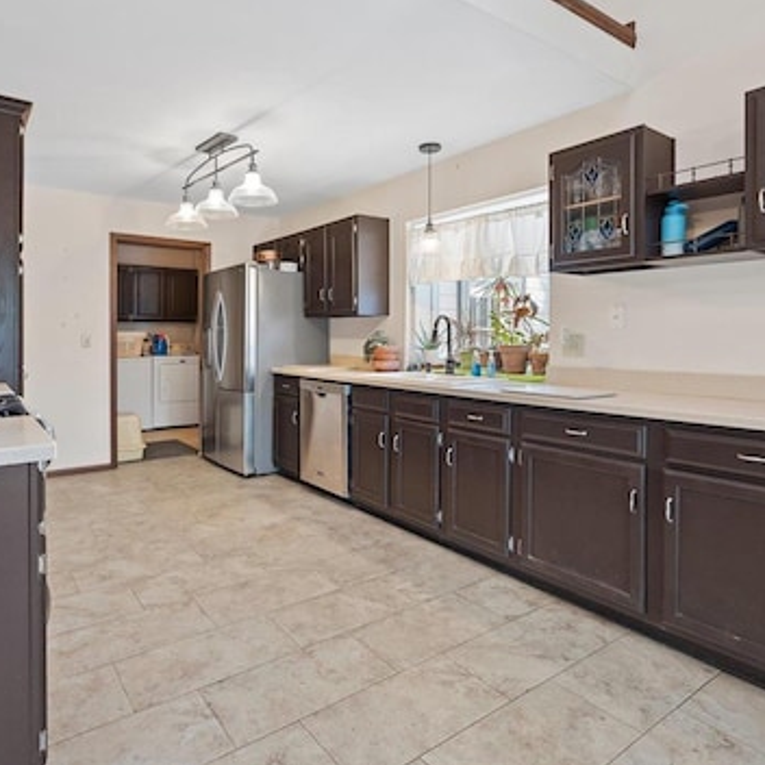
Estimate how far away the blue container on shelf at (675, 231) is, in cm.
254.9
